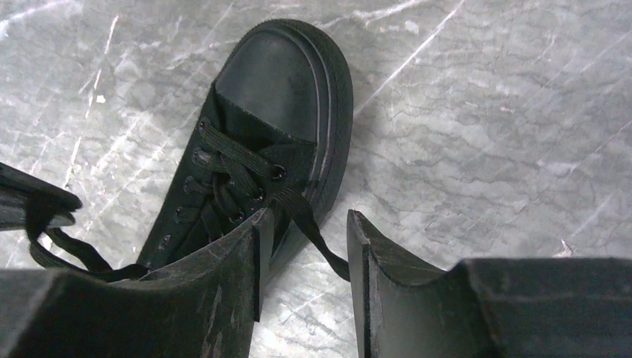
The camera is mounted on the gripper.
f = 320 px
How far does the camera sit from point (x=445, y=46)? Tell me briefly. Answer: Maybe 17.2 centimeters.
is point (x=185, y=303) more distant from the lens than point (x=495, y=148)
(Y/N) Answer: N
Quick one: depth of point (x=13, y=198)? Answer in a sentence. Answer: The depth is 13.3 centimeters.
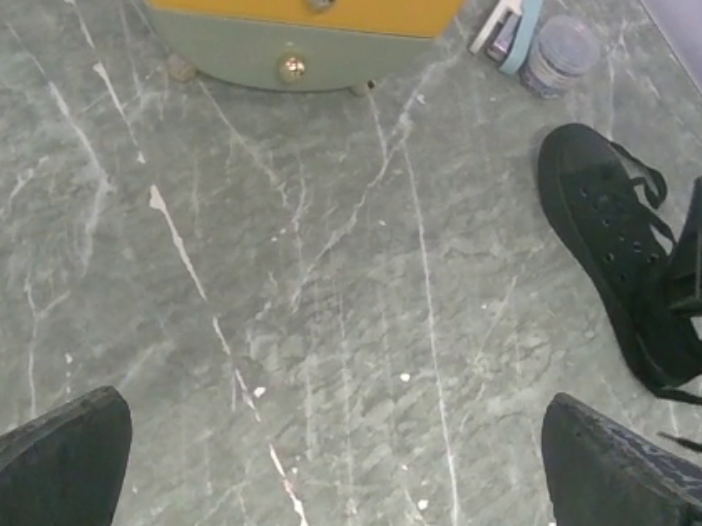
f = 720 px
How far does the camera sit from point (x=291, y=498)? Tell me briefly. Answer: Maybe 48.1 centimeters.
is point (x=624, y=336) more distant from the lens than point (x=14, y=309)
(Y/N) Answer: Y
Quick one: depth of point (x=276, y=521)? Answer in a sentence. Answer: The depth is 47.2 centimeters.
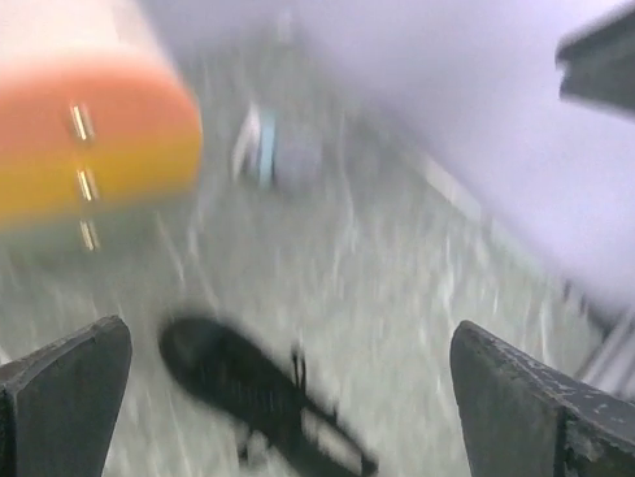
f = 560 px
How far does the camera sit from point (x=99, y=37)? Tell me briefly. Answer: Maybe 44.4 centimeters.
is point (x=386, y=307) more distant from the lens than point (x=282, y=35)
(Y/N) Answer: N
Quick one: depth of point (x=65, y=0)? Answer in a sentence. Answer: The depth is 45.9 centimeters.
